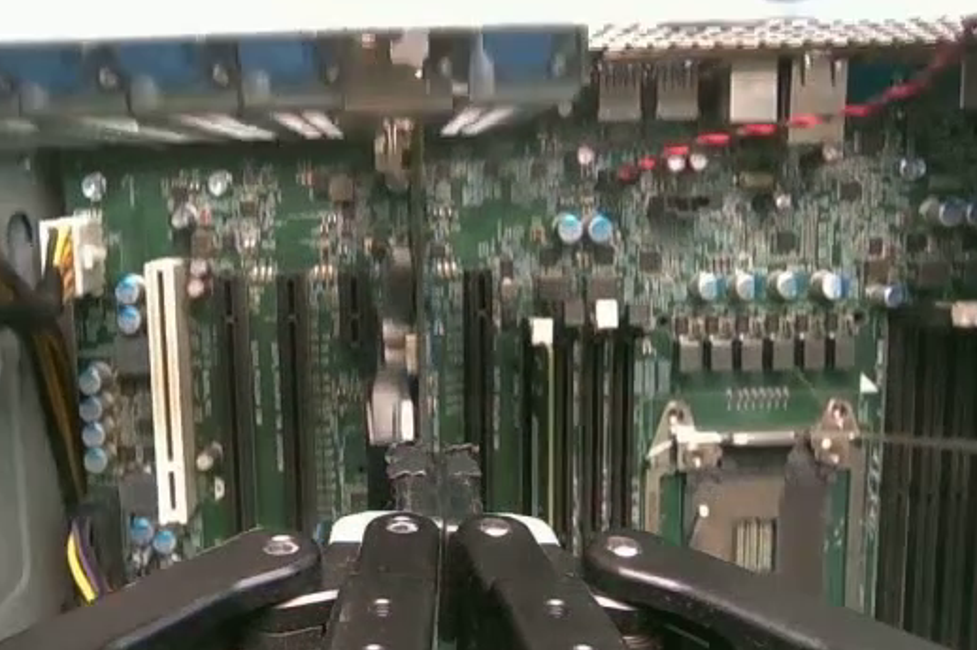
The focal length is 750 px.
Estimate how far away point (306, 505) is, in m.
0.254
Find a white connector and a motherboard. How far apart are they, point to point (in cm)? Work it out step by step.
White connector: pixel (83, 227), depth ≈ 23.1 cm
Motherboard: pixel (653, 311), depth ≈ 24.9 cm
Difference in the image plane ≈ 18.6 cm
Depth difference = 24.9 - 23.1 = 1.8 cm
Total distance = sqrt(difference in the image plane^2 + depth difference^2) = sqrt(18.6^2 + 1.8^2) = 18.7 cm
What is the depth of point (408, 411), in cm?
18.4
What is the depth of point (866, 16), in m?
0.095
